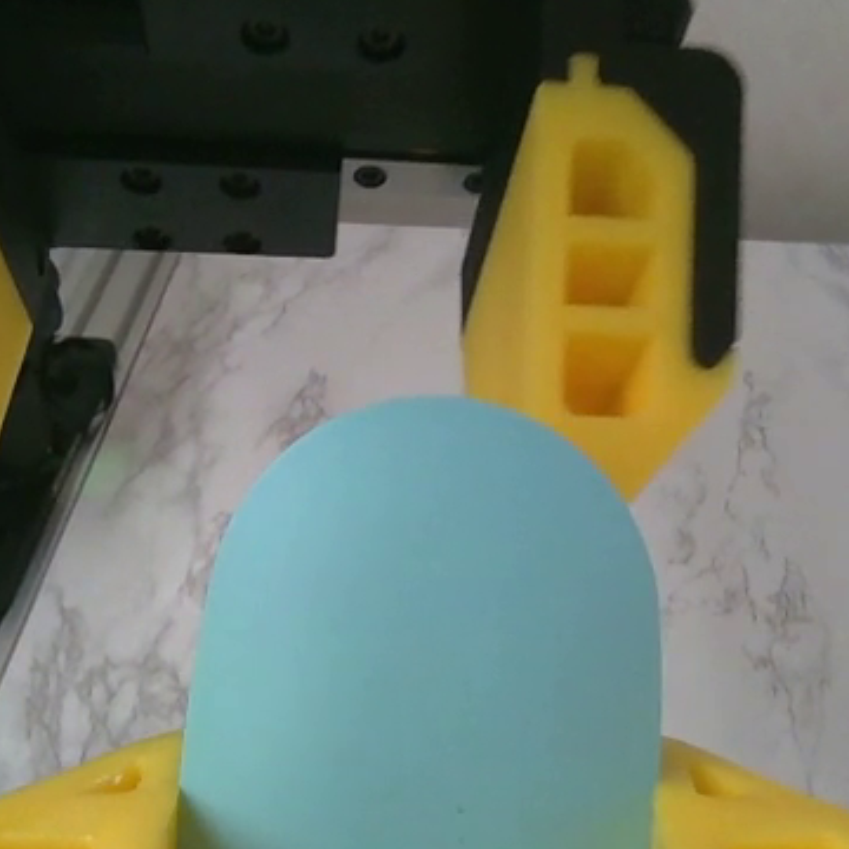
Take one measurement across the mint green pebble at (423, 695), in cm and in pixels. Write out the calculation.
Actual size ≈ 3.9 cm
Opposite edges: (192, 695), (659, 695)
Size in the image = 659 − 192 = 467 px
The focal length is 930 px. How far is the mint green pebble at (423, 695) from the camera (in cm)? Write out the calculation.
Depth = focal length × actual size / size in the image = 930 × 3.9 / 467 = 7.8 cm
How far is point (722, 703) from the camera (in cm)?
41.0
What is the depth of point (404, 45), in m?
0.133
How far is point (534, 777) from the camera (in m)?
0.076
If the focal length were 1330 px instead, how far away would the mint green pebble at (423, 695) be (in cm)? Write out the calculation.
Depth = focal length × actual size / size in the image = 1330 × 3.9 / 467 = 11.1 cm
